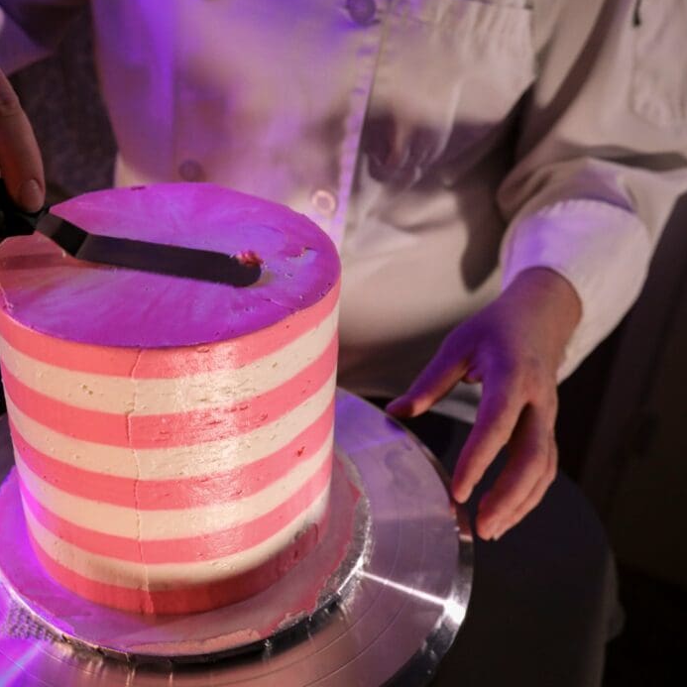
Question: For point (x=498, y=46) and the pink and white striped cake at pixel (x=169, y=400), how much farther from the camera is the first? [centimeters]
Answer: 23 cm.

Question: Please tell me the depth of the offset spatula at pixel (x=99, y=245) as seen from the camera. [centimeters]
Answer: 58 cm.

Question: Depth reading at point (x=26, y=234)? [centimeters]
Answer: 60 cm.

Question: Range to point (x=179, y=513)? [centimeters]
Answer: 57 cm.

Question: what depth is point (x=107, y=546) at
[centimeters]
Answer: 58 cm.

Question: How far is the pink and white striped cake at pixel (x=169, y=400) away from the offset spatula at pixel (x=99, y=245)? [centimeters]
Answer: 9 cm.

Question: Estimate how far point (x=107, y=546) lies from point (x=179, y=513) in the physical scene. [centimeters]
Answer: 4 cm.

